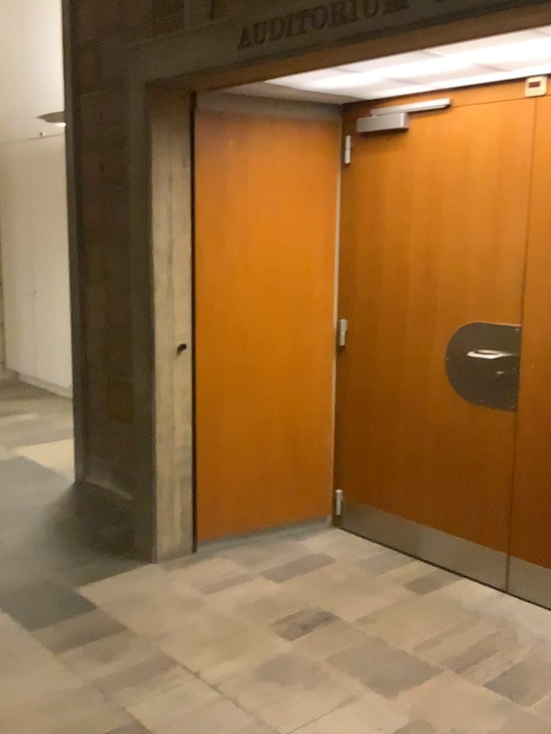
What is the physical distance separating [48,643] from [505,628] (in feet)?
5.61

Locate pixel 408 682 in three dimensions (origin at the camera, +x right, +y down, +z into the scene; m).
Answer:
(0.45, 1.06, 2.80)

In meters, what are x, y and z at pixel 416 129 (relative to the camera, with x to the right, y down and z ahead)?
(0.62, -1.05, 3.66)

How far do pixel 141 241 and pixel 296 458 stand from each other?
1.35m

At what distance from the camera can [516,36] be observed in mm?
2556

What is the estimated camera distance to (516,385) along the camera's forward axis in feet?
11.2

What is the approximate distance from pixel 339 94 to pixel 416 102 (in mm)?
339

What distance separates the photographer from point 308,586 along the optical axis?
3.54 meters

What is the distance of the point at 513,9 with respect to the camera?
2.15 metres

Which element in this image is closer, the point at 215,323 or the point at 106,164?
the point at 215,323

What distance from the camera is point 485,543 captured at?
3605 mm

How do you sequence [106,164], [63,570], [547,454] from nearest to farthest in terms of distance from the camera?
[547,454]
[63,570]
[106,164]

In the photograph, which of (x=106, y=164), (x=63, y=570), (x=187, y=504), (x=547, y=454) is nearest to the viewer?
(x=547, y=454)

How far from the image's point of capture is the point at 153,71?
3292 millimetres

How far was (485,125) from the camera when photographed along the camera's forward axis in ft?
11.1

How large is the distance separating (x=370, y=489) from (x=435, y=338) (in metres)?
0.88

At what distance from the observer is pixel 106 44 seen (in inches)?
166

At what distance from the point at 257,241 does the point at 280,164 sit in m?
0.38

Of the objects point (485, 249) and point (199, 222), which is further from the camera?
point (199, 222)

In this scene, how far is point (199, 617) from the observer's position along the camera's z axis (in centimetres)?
323

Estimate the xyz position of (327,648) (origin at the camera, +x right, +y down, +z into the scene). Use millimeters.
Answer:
(187, 1018, 3011)

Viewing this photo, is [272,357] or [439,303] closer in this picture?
[439,303]

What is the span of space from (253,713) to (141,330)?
5.66 ft
